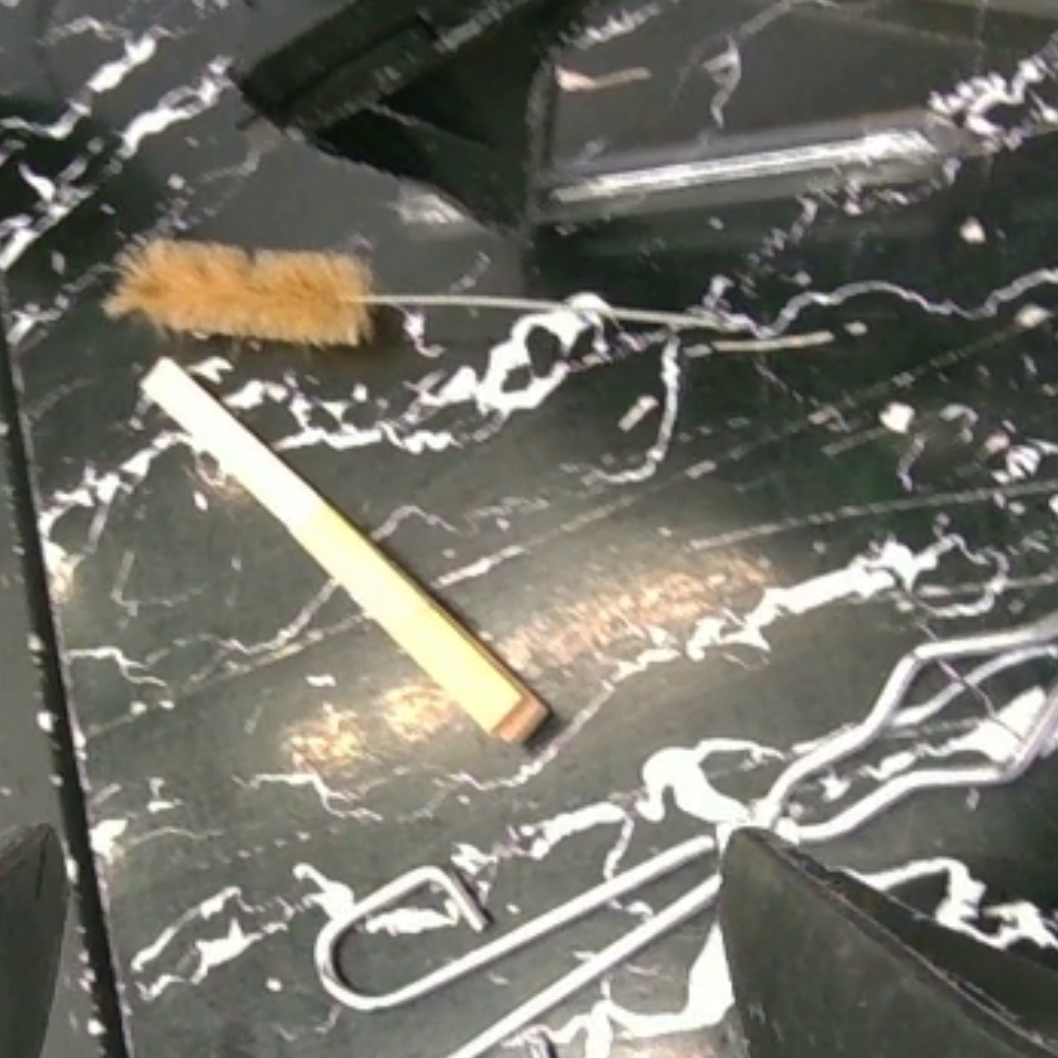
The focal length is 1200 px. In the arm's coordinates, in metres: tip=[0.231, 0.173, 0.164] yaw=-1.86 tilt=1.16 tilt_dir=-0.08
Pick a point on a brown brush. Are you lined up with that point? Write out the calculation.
Brown brush: at (218, 291)
Spot straight below the gripper: (677, 924)
Error right in the picture ≈ -0.124 m
Error up in the picture ≈ 0.194 m
Picture right, in the arm's axes = (cos(yaw), sin(yaw)) = (cos(-1.86), sin(-1.86)) = (-0.285, -0.958)
Picture up, in the arm's axes = (-sin(yaw), cos(yaw)) = (0.958, -0.285)
Move = error right × picture right + error up × picture up = -0.124 × (-0.285, -0.958) + 0.194 × (0.958, -0.285) = (0.221, 0.064) m
Goal = tip + move = (0.231, 0.173) + (0.221, 0.064) = (0.452, 0.237) m
Distance to move = √(0.221² + 0.064²) = 0.230 m
Lined up (within 0.02 m)? 0.230 ≥ 0.02, so no
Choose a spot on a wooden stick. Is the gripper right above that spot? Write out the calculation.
Wooden stick: at (367, 574)
Spot straight below the gripper: (677, 924)
Error right in the picture ≈ -0.075 m
Error up in the picture ≈ 0.095 m
Picture right, in the arm's axes = (cos(yaw), sin(yaw)) = (cos(-1.86), sin(-1.86)) = (-0.285, -0.958)
Picture up, in the arm's axes = (-sin(yaw), cos(yaw)) = (0.958, -0.285)
Move = error right × picture right + error up × picture up = -0.075 × (-0.285, -0.958) + 0.095 × (0.958, -0.285) = (0.112, 0.045) m
Goal = tip + move = (0.231, 0.173) + (0.112, 0.045) = (0.343, 0.218) m
Distance to move = √(0.112² + 0.045²) = 0.121 m
Lined up (within 0.02 m)? 0.121 ≥ 0.02, so no
